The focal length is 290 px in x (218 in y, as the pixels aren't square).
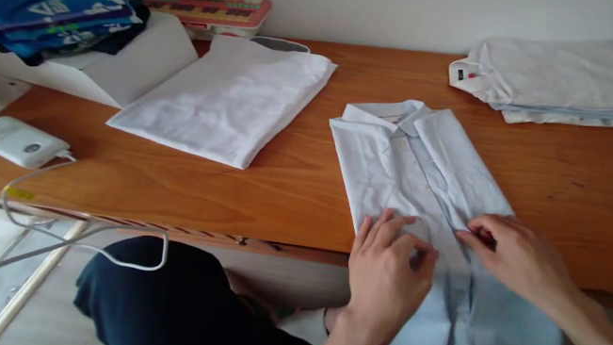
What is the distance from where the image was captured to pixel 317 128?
0.511 m

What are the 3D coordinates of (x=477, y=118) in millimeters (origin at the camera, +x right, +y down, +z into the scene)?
(321, -133, 513)

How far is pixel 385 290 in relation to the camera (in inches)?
13.18

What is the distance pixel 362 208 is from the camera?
0.425 m

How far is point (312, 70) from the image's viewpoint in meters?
0.553

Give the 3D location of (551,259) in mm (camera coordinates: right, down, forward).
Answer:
(276, 129, 329)

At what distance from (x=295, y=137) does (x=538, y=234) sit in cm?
38.2

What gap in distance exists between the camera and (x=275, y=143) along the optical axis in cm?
50.4

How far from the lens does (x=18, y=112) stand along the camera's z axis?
22.32 inches

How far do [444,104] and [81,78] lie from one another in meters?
0.629

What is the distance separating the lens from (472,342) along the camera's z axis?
0.437 metres

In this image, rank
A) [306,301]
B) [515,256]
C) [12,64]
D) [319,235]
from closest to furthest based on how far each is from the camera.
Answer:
[515,256], [319,235], [12,64], [306,301]

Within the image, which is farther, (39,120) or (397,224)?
(39,120)

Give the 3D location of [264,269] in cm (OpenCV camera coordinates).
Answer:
(-10.3, 32.8, 82.3)

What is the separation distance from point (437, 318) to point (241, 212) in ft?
1.215

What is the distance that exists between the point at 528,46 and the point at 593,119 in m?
0.238

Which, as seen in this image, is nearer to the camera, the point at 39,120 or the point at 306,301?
the point at 39,120

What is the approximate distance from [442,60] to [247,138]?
1.607 ft

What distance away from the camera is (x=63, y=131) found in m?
0.537

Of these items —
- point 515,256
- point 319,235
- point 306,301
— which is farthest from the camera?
point 306,301

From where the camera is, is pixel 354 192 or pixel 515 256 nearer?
pixel 515 256

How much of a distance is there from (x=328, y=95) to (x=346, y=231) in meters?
0.337

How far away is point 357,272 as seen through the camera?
14.51 inches
